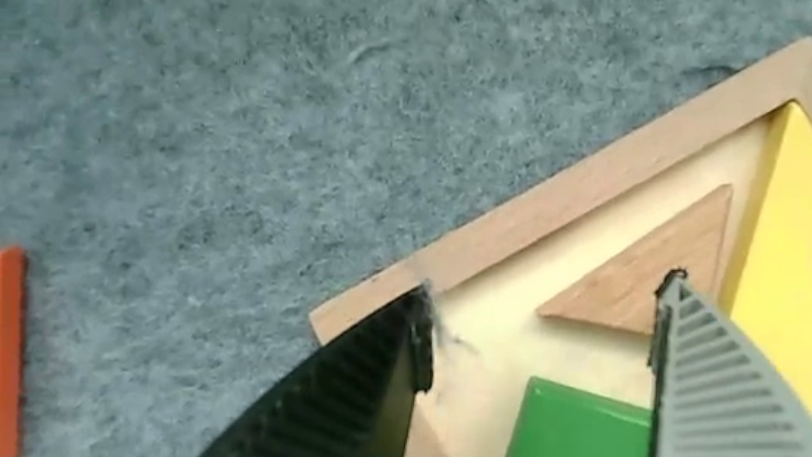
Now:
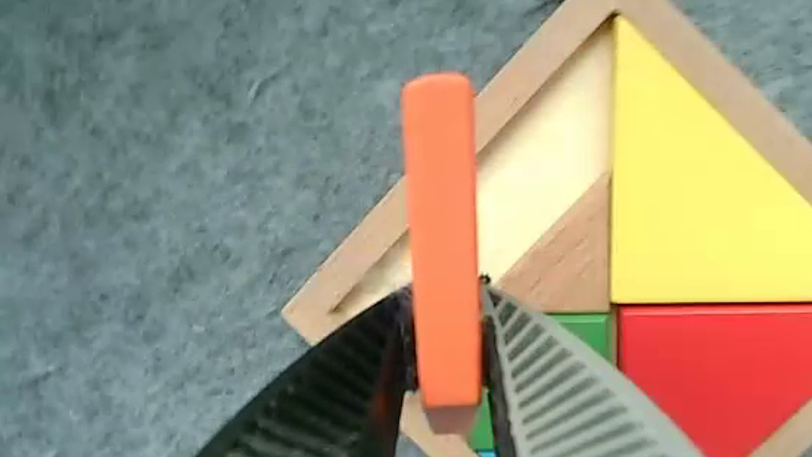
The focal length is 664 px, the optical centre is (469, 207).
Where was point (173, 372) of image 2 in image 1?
[143, 342]
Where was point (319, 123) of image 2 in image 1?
[419, 113]
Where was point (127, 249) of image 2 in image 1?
[139, 182]
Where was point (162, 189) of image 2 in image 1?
[208, 128]
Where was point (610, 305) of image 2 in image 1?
hidden
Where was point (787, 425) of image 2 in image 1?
out of view
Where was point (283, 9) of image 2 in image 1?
out of view
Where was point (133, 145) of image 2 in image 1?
[190, 67]
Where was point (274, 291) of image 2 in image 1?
[302, 286]
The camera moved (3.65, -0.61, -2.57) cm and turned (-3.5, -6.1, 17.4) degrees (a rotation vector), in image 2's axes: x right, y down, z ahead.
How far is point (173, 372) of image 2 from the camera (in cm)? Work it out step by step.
In image 1: (143, 342)
Lens distortion: small
With the camera's turn undone = (143, 342) rotated by (3.5, 6.1, -17.4) degrees = (275, 372)
Shift in x = 275 - 173 = 102 px
Pixels from centre = 275 - 469 = -194 px
Depth = (focal length · move right - pixels from centre · move ahead) / shift = (664 · 3.65 - (-194) · (-2.57)) / 102 = (2423.6 - 498.58) / 102 = 1925.02 / 102 = 18.9 cm
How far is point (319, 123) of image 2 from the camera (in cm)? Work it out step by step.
In image 1: (419, 113)
Lens distortion: small
With the camera's turn undone = (419, 113) rotated by (3.5, 6.1, -17.4) degrees = (456, 81)
Shift in x = 456 - 319 = 137 px
Pixels from centre = 456 - 469 = -13 px
Depth = (focal length · move right - pixels from centre · move ahead) / shift = (664 · 3.65 - (-13) · (-2.57)) / 137 = (2423.6 - 33.41) / 137 = 2390.19 / 137 = 17.4 cm
